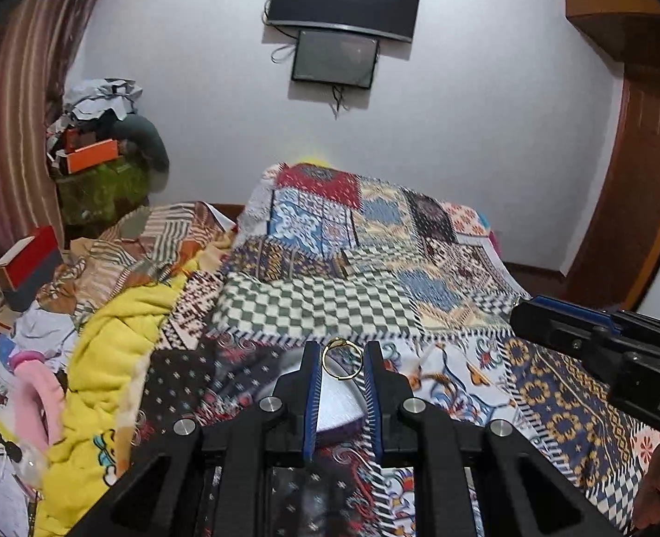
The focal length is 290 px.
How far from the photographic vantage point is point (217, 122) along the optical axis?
4.291 feet

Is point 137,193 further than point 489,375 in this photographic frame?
Yes

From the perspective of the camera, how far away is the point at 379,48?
111.6 centimetres

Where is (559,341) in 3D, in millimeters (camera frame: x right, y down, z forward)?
(96, 30, 88)

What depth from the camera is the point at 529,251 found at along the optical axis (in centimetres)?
176.4

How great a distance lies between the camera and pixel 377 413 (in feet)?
0.254

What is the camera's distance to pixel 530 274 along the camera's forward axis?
183.8 cm

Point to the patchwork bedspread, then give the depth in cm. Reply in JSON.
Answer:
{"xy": [324, 301], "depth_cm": 37.1}

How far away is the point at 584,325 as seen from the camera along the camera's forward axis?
82mm

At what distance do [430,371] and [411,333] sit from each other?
5.5 centimetres

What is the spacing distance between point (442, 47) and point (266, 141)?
1089 millimetres

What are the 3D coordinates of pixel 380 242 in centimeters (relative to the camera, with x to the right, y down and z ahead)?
(11.7, -6.1, 65.8)

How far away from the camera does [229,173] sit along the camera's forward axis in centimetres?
147.4

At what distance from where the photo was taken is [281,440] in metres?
0.069

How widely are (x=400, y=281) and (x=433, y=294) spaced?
0.056m

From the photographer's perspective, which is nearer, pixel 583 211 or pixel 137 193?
pixel 137 193

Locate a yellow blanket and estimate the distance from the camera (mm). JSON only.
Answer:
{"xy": [111, 351], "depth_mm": 295}

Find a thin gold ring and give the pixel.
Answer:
(327, 359)

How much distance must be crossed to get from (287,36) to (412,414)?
1.600 m

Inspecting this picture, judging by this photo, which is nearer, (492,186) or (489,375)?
(489,375)
